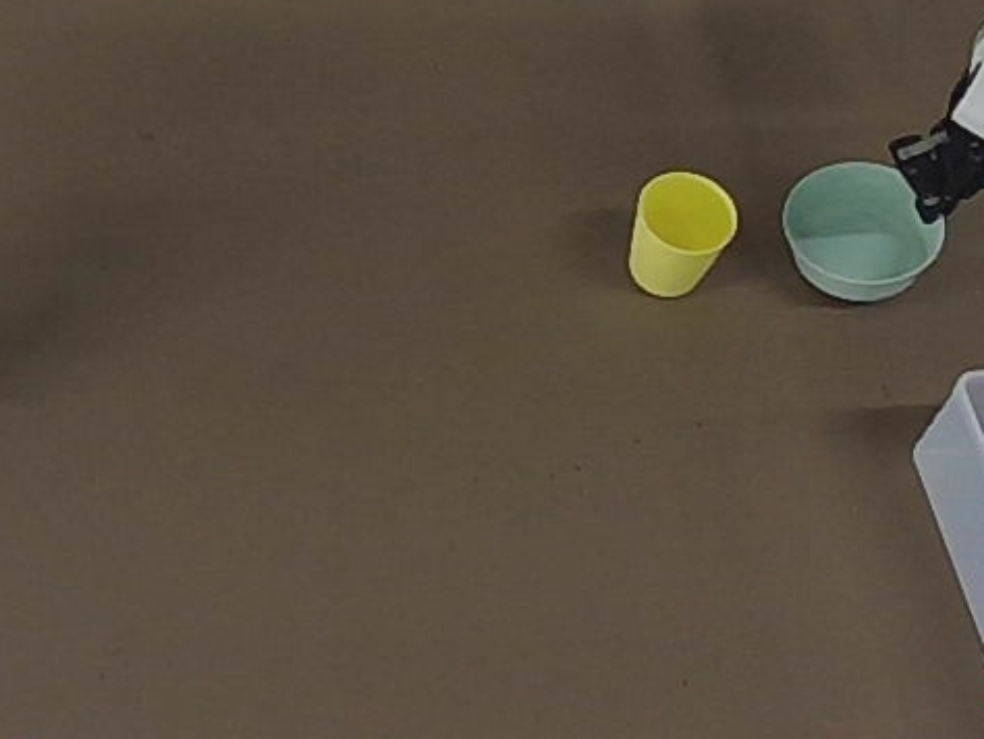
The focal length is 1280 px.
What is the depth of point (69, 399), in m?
0.972
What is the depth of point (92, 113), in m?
1.141
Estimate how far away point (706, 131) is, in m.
1.135
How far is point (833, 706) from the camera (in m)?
0.848
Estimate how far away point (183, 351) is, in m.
0.998
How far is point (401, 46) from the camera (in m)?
1.194
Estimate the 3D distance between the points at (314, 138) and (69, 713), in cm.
51.9
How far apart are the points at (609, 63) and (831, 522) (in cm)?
46.0
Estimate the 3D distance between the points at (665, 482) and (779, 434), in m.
0.100
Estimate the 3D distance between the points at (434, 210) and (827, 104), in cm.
37.7
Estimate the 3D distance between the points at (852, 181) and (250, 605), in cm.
59.6
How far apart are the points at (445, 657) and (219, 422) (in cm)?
23.7
